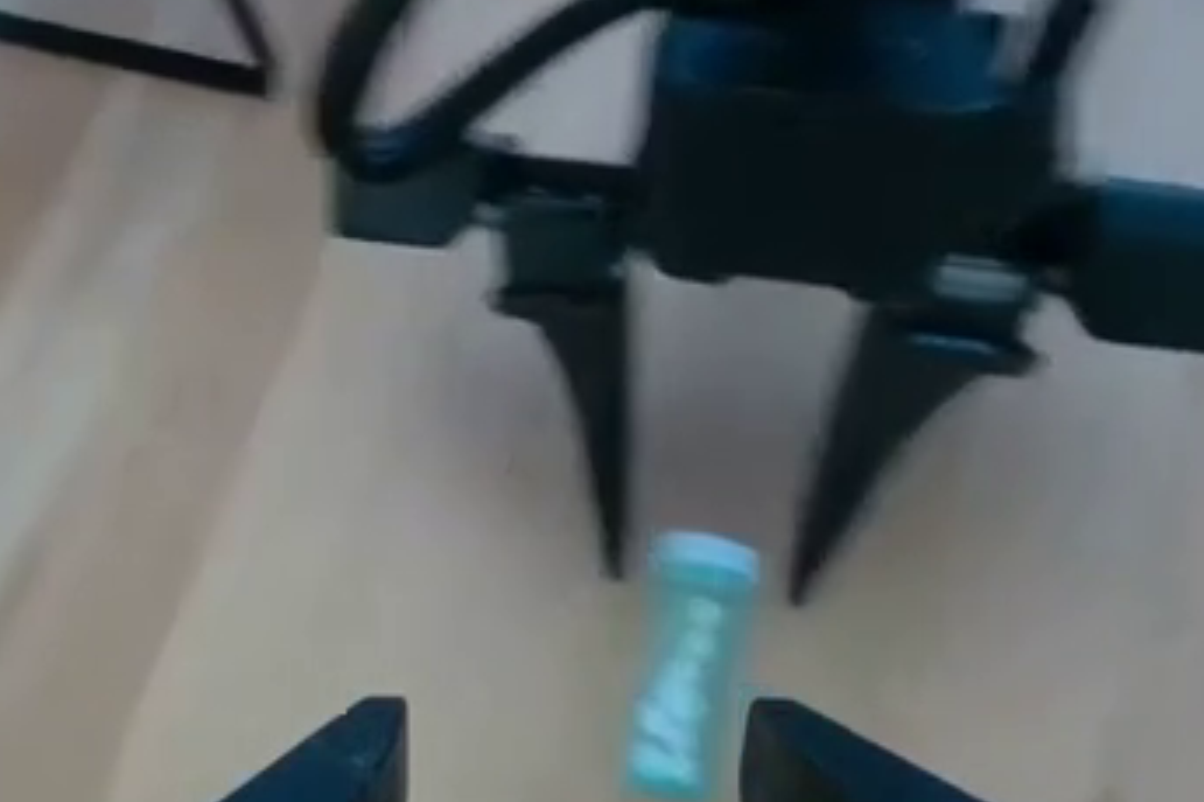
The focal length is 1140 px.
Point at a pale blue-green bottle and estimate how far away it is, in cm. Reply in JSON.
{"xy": [705, 565], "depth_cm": 28.5}
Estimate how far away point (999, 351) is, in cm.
22.5
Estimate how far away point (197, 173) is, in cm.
35.5
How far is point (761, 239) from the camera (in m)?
0.18
